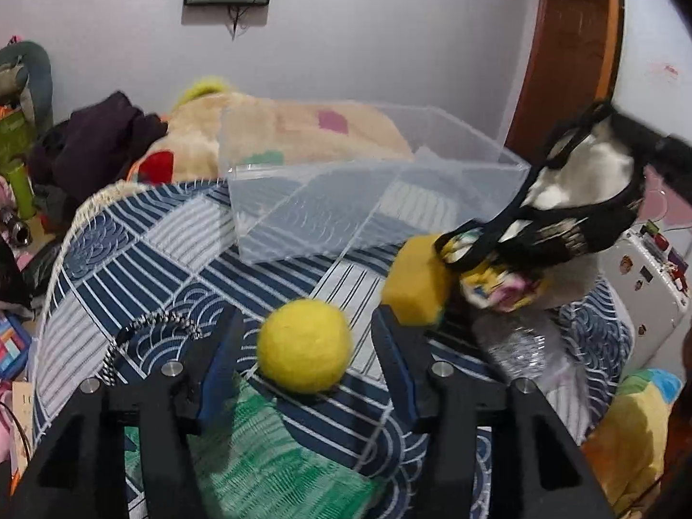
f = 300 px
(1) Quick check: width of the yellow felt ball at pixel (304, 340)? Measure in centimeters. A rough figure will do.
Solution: 4
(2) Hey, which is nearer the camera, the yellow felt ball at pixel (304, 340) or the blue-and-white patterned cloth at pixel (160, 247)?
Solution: yellow felt ball
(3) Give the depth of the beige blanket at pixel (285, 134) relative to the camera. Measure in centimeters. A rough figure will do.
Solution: 30
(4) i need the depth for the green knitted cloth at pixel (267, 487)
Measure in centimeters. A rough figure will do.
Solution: 8
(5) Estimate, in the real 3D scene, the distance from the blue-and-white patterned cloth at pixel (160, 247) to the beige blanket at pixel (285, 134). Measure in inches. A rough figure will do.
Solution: 7
